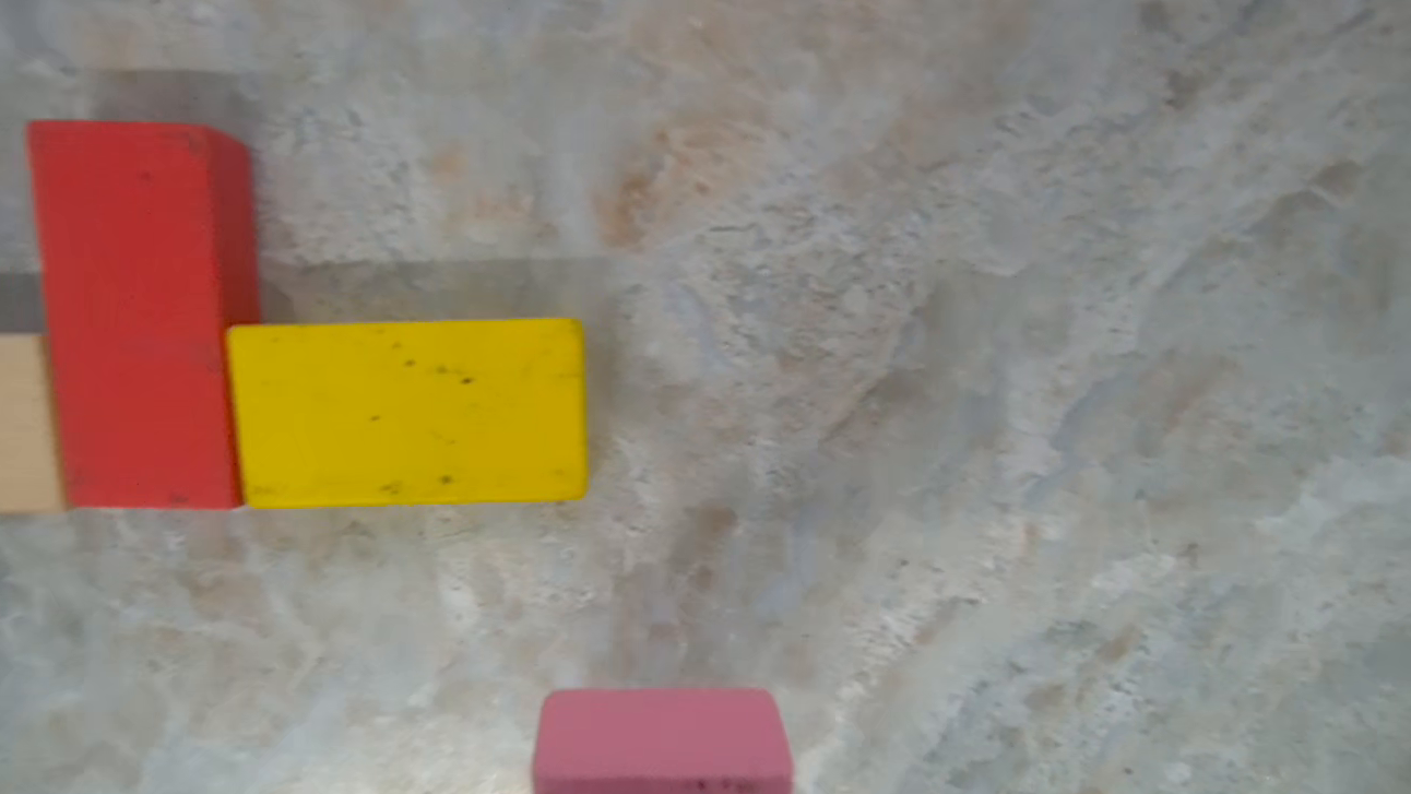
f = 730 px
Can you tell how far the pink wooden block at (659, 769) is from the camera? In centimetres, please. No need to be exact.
Roughly 8 centimetres from the viewpoint.
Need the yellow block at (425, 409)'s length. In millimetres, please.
It comes to about 61 millimetres.
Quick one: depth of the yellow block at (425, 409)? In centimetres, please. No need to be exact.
The camera is 13 centimetres from the yellow block at (425, 409).
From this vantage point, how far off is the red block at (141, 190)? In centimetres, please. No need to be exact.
The depth is 12 centimetres.
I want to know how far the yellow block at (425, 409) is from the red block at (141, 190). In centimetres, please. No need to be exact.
Looks like 6 centimetres.
